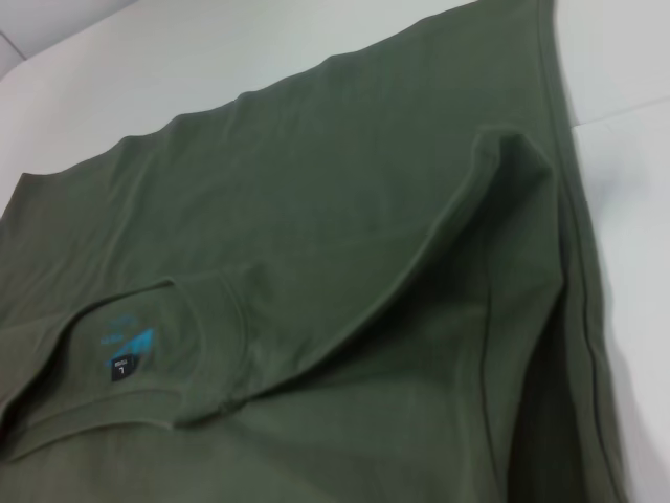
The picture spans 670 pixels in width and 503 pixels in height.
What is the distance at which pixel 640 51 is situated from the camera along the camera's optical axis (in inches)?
13.66

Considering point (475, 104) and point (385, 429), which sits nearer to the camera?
point (385, 429)

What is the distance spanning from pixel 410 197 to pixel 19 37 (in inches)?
38.67

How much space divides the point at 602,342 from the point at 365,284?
0.389 feet

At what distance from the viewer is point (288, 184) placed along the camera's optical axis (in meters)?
0.42

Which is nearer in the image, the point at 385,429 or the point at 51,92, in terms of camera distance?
the point at 385,429

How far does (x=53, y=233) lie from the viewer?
1.824 ft

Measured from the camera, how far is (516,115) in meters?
0.36

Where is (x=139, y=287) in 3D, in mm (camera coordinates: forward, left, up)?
(428, 135, -23)

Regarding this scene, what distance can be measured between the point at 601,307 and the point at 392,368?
0.09 metres

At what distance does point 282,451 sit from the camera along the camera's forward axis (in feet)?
0.91

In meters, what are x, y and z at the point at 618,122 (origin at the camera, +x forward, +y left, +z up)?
(0.319, -0.138, 0.066)

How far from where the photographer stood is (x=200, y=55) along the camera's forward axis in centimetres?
68.5

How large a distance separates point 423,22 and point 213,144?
0.629 ft

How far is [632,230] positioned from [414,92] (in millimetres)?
197

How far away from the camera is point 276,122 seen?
1.627 ft

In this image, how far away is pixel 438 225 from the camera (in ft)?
1.01

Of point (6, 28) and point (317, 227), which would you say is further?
point (6, 28)

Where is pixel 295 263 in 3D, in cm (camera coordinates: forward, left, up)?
(36.2, 2.6, -0.5)

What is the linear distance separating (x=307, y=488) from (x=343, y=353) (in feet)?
0.21

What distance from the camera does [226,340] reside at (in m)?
0.35

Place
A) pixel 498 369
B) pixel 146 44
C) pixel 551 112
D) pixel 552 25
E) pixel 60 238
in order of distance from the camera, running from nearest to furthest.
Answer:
pixel 498 369, pixel 551 112, pixel 552 25, pixel 60 238, pixel 146 44

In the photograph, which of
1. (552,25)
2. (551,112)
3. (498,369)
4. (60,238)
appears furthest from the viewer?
(60,238)
